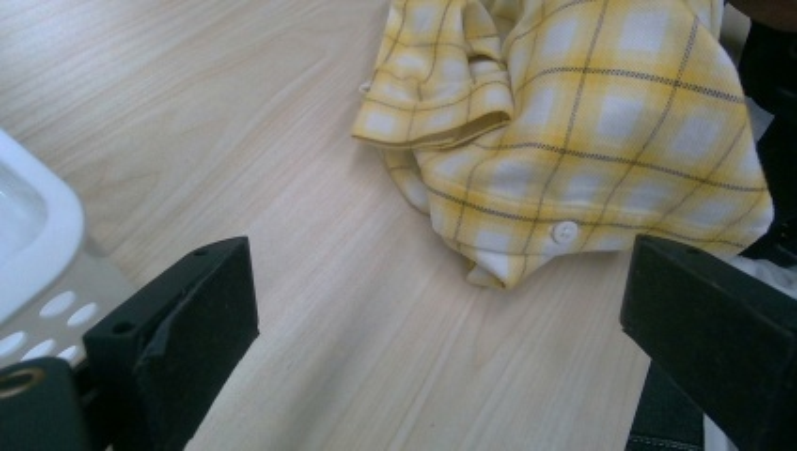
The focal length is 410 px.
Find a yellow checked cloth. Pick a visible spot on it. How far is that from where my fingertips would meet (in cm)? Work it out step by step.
Where the fingertips would meet: pixel (433, 252), depth ~ 11.4 cm
Yellow checked cloth: pixel (551, 117), depth ~ 14.7 cm
Ahead = object depth - fingertip depth = 14.7 - 11.4 = 3.3 cm
Right of the fingertips ~ 4.6 cm
Down from the fingertips ~ -4.7 cm
Distance = sqrt(ahead**2 + right**2 + down**2) = sqrt(3.3**2 + 4.6**2 + (-4.7)**2) = 7.4 cm
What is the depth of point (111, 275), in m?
0.128
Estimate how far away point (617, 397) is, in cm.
18.2
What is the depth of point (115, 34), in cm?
21.4
